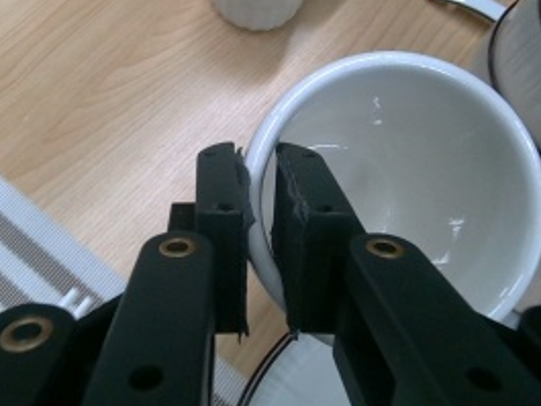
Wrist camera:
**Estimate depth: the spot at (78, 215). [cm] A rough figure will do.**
23

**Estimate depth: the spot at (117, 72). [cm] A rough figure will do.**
26

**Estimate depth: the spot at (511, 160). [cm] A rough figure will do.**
9

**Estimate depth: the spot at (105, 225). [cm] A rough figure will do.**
23

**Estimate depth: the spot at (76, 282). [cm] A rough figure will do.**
22

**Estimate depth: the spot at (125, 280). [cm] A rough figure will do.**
23

